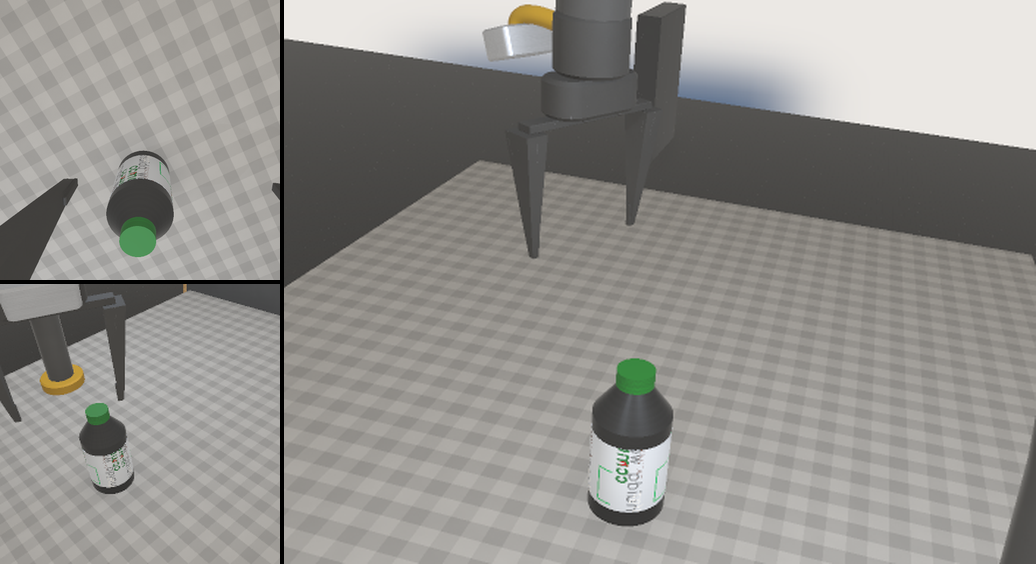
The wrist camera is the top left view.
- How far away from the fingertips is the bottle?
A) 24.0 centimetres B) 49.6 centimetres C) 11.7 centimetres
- C)
